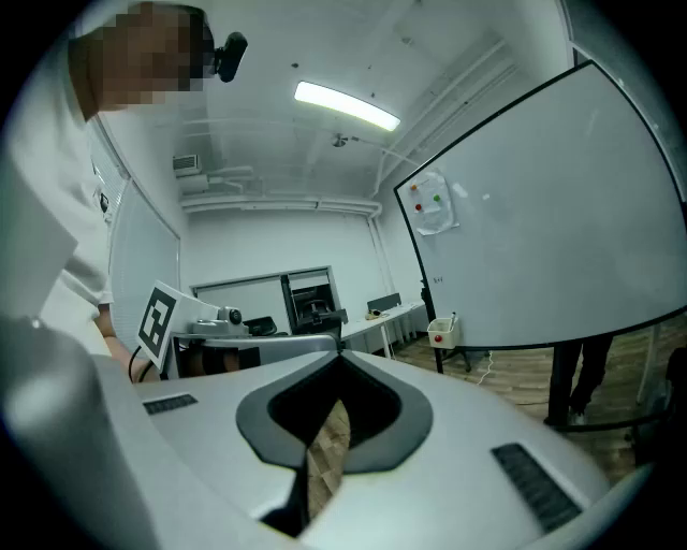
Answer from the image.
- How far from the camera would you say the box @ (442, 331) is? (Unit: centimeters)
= 65
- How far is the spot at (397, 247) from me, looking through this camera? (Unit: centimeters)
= 311
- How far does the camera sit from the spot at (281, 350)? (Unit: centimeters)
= 11
